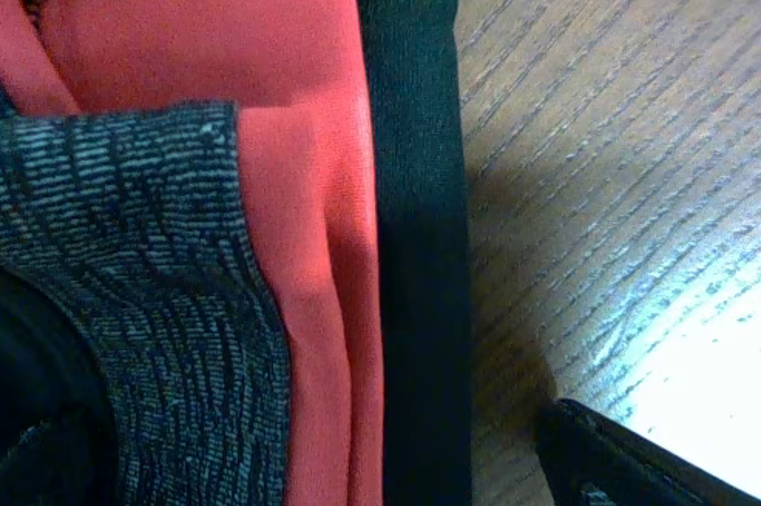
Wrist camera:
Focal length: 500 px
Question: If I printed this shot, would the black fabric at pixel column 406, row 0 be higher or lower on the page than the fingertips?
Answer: higher

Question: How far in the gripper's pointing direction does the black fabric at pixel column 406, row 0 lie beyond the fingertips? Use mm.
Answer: about 24 millimeters

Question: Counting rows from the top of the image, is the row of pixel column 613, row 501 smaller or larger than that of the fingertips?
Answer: larger

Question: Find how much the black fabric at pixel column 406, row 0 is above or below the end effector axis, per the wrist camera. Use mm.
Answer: up 73 millimeters

